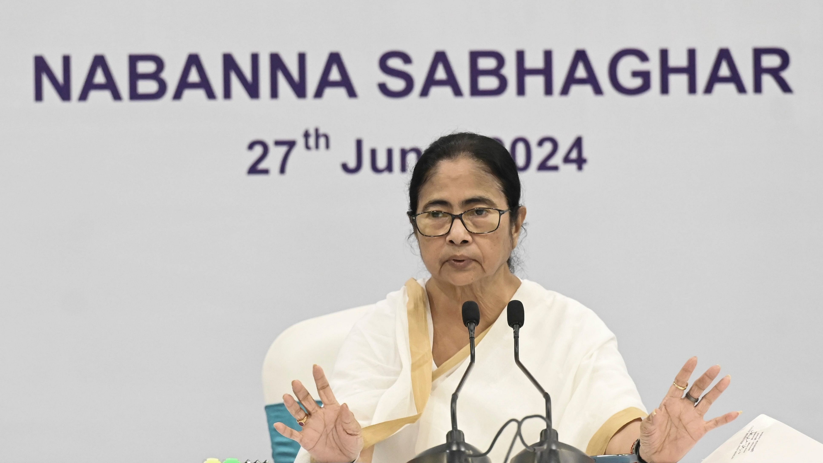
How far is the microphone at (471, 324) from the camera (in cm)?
579.0
